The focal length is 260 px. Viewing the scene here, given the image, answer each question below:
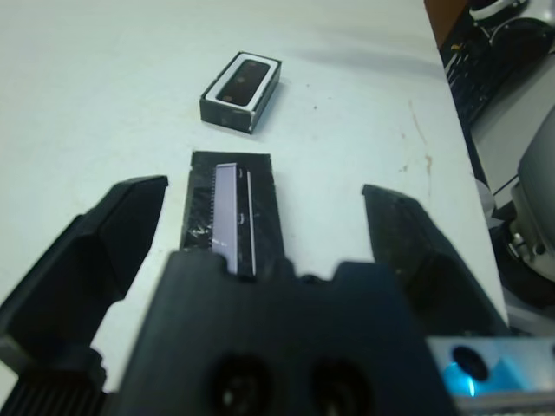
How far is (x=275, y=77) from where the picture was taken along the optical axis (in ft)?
0.854

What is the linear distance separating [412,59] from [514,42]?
4.60 inches

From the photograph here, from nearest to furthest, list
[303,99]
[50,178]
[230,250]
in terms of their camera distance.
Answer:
[230,250], [50,178], [303,99]

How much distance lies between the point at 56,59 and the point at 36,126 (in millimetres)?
124

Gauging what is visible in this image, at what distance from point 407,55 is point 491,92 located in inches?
51.84

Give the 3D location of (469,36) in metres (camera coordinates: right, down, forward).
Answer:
(0.952, -0.805, 1.152)

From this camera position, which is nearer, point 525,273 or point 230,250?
point 230,250

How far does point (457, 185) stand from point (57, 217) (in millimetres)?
303

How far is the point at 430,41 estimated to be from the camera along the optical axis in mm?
423

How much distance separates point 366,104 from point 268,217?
211 mm

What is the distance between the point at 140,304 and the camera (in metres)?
0.138

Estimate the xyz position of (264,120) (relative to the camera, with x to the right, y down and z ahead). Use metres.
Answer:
(0.000, -0.086, 0.245)

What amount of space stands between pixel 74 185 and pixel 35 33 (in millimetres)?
294

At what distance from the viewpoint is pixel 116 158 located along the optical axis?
0.199m

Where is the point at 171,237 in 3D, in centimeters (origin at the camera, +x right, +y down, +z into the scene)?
(-6.0, 1.8, 16.3)

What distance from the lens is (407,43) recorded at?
40.0cm

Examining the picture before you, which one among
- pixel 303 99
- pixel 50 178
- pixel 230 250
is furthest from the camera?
pixel 303 99

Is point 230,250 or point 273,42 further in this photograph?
point 273,42

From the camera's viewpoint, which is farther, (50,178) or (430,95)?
(430,95)

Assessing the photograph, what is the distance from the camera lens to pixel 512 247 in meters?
0.242

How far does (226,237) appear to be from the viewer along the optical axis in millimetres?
134

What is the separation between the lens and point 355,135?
0.245 meters

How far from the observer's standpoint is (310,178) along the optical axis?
20.6cm
